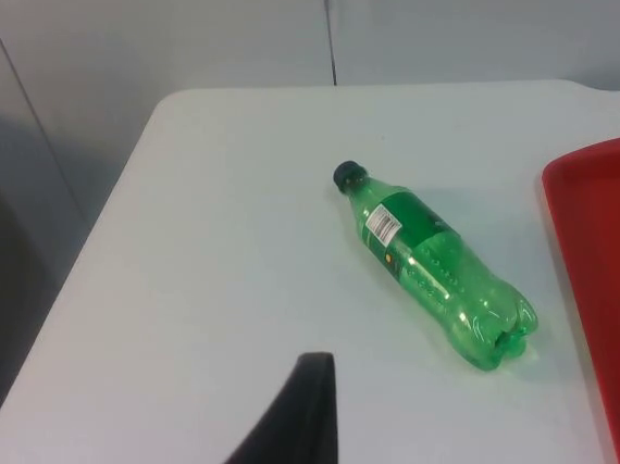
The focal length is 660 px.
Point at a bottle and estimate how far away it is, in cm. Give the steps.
Location: (486, 320)
Opposite edges: (403, 286), (456, 233)
Apparent size = sqrt((456 - 403)^2 + (286 - 233)^2) = 75 px
Physical size ≈ 5.9 cm
Depth = focal length * physical size / apparent size = 660 * 5.9 / 75 = 51.9 cm
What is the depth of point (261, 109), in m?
0.775
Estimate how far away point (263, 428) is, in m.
0.088
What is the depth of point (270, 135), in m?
0.734
